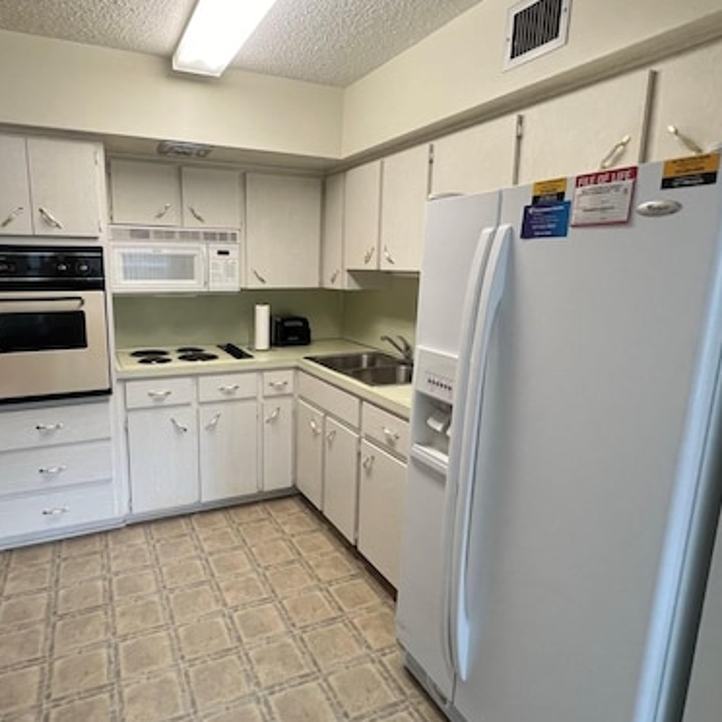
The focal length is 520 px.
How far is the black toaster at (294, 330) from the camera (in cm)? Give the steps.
Edges: (271, 330), (311, 330)
Physical size ≈ 27.1 cm
Size in the image = 311 - 271 = 40 px
Depth = focal length * physical size / size in the image = 520 * 27.1 / 40 = 352.3 cm
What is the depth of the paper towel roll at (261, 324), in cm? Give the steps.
Edges: (262, 304), (261, 351)
Physical size ≈ 30.7 cm
Size in the image = sqrt((262 - 261)^2 + (351 - 304)^2) = 47 px
Depth = focal length * physical size / size in the image = 520 * 30.7 / 47 = 339.7 cm
